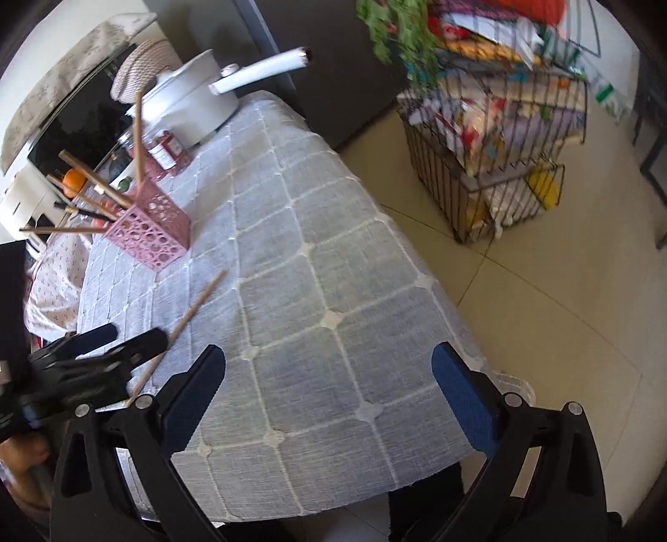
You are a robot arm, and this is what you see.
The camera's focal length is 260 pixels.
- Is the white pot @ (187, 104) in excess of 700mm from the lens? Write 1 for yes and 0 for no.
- 0
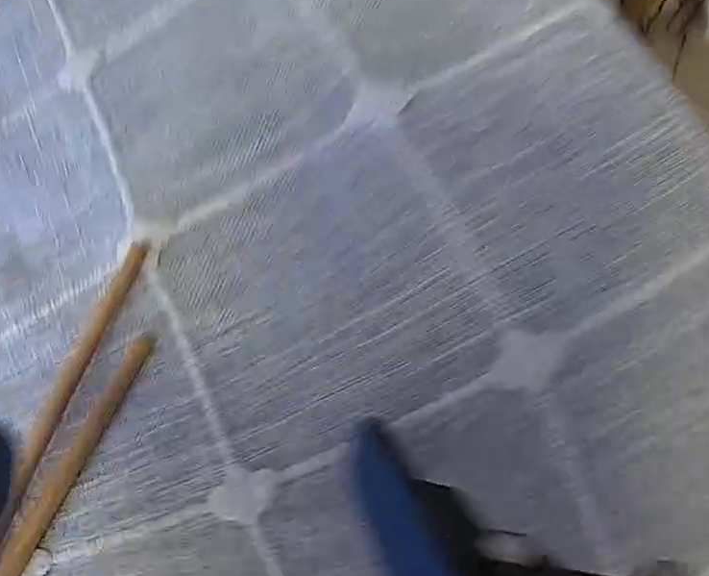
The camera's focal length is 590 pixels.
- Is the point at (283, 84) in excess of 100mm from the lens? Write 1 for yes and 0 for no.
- 1
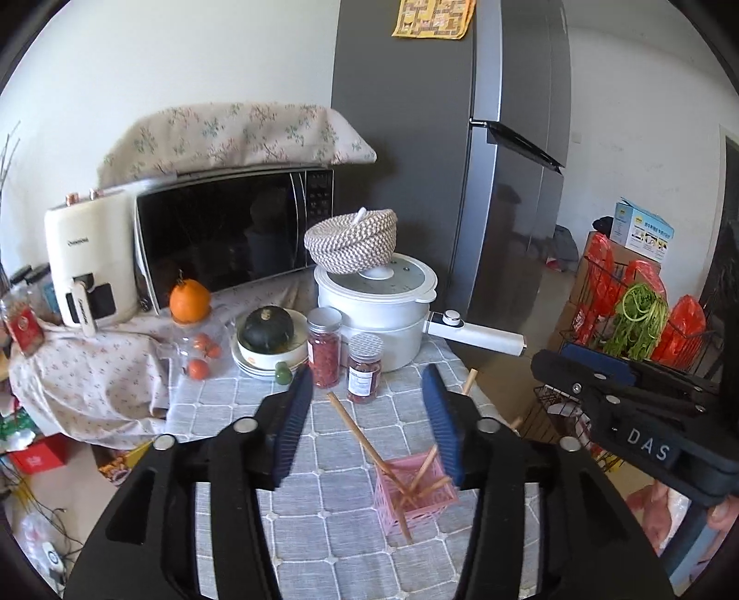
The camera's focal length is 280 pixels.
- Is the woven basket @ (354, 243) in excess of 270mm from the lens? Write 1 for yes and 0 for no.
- 1
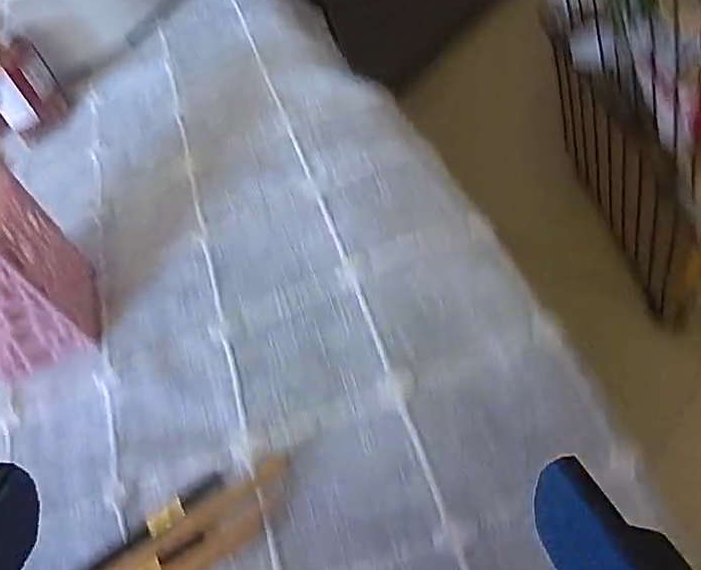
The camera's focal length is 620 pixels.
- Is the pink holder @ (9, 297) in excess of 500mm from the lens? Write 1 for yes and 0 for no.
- 0
